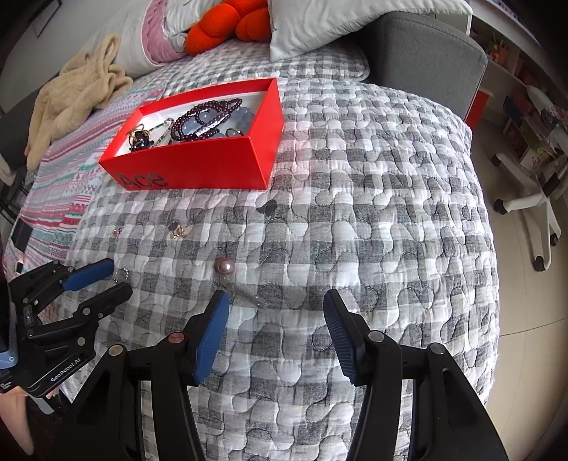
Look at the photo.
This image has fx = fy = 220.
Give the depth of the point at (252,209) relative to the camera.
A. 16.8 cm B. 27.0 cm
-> A
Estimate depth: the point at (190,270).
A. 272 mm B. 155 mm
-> B
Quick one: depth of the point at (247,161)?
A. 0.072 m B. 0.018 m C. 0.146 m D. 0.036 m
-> C
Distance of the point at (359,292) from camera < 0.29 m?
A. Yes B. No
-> A
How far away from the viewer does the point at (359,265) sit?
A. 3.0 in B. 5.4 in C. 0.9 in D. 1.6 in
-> B
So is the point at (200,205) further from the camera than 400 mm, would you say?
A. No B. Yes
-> A
